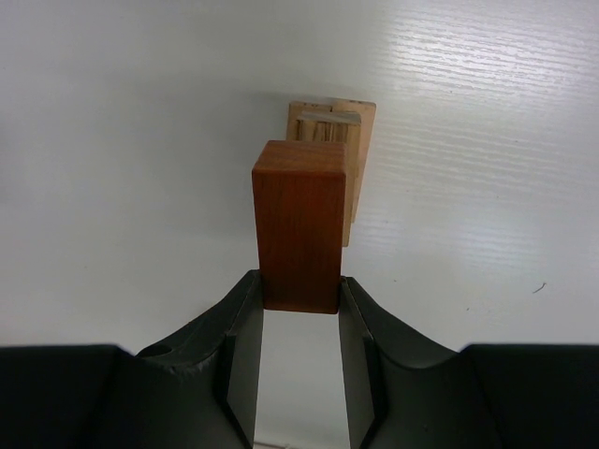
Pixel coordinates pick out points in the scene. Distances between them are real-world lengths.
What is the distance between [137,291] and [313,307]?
0.220 m

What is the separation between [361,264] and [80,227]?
0.718 ft

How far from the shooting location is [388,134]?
22.6cm

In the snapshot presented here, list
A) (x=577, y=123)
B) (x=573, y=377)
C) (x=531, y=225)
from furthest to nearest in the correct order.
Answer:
(x=531, y=225) > (x=577, y=123) > (x=573, y=377)

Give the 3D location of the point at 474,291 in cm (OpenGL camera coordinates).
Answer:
(12.2, -4.6, -26.7)

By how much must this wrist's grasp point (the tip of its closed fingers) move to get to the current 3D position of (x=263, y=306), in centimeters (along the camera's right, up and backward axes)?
(-1.4, -0.8, 0.8)

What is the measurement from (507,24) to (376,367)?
8.06 inches

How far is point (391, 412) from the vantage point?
5.8cm

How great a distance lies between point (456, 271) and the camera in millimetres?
262

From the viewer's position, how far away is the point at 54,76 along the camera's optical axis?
23.6 centimetres

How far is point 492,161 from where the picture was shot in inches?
8.87

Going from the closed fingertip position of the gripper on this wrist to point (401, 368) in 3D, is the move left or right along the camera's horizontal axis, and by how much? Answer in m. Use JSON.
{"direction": "right", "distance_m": 0.016}

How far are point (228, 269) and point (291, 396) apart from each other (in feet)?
0.470

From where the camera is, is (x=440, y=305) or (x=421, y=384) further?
(x=440, y=305)

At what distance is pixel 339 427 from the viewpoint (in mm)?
352

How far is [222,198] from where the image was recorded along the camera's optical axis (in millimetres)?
259

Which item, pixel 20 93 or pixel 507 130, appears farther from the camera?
pixel 20 93

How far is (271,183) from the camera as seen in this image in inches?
4.62

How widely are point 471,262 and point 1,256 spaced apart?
37.9 centimetres

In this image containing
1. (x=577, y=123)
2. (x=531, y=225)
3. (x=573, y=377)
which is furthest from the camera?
(x=531, y=225)

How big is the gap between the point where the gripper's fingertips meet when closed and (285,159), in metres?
0.052

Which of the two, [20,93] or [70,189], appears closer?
[20,93]

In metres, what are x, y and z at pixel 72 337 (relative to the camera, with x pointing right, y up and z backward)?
(-0.216, -0.100, -0.337)

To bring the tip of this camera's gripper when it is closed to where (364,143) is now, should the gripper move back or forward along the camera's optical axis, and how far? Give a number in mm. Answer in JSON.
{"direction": "forward", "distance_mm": 75}

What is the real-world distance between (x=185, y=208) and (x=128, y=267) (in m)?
0.079

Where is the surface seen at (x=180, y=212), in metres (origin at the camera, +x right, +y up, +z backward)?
(-0.092, 0.012, -0.269)

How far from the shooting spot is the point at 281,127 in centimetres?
23.3
